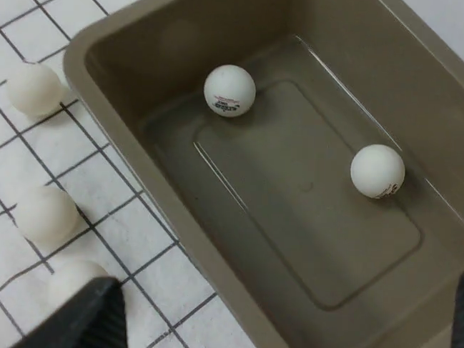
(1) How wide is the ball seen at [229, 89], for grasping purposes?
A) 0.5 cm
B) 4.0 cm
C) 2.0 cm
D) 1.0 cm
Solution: B) 4.0 cm
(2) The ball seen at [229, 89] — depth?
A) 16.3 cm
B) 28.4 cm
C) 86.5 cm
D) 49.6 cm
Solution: D) 49.6 cm
